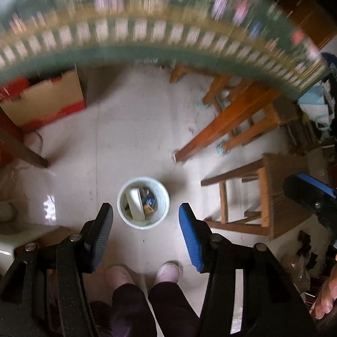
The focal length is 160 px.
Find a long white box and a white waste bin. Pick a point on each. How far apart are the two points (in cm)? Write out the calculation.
Long white box: pixel (136, 205), depth ≈ 60.3 cm
White waste bin: pixel (121, 210), depth ≈ 52.3 cm
Difference in the image plane ≈ 4.4 cm
Depth difference = 60.3 - 52.3 = 8.0 cm
Distance = √(difference in the image plane² + depth difference²) = √(4.4² + 8.0²) = 9.1 cm
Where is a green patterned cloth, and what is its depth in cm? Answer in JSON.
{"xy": [146, 39], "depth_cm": 11.6}
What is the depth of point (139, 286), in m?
0.611
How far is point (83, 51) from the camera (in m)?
0.118
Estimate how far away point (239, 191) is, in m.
0.810
